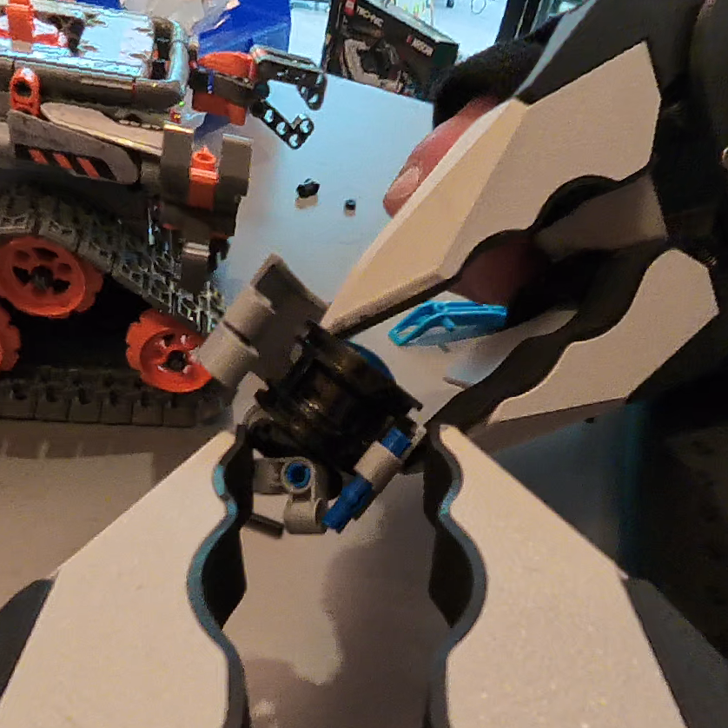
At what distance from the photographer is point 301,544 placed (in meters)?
0.249

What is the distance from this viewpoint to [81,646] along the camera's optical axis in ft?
0.249

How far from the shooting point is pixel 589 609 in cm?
8.4

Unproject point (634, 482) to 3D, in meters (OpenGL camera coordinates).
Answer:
(0.114, -0.053, -0.296)

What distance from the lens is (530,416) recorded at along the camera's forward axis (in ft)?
0.534

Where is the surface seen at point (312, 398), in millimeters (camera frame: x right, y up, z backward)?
(-10, -8, -136)

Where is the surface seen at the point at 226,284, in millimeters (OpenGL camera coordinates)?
(-74, 36, -383)

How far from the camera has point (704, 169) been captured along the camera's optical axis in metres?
0.194

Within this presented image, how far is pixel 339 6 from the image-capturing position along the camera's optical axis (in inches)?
77.08

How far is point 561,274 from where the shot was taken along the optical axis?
0.711 ft

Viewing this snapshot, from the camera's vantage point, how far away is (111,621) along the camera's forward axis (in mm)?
80

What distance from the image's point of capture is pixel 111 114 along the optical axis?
9.74 inches
